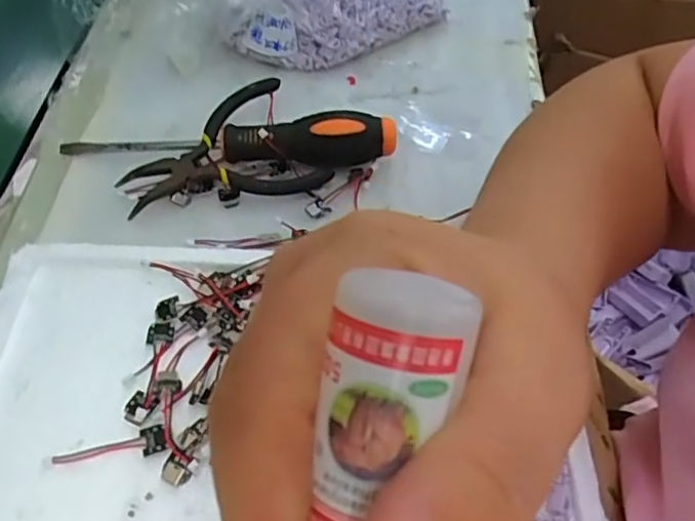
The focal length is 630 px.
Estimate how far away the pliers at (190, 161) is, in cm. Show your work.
Edges: (117, 183), (279, 86)
Real size across the line of sight ≈ 11.1 cm
Apparent size = sqrt((279 - 117)^2 + (183 - 86)^2) = 189 px
Depth = focal length * real size / apparent size = 630 * 11.1 / 189 = 37.0 cm
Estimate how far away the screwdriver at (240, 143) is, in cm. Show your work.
Edges: (60, 145), (395, 145)
Real size across the line of sight ≈ 20.1 cm
Apparent size = 395 - 60 = 335 px
Depth = focal length * real size / apparent size = 630 * 20.1 / 335 = 37.8 cm
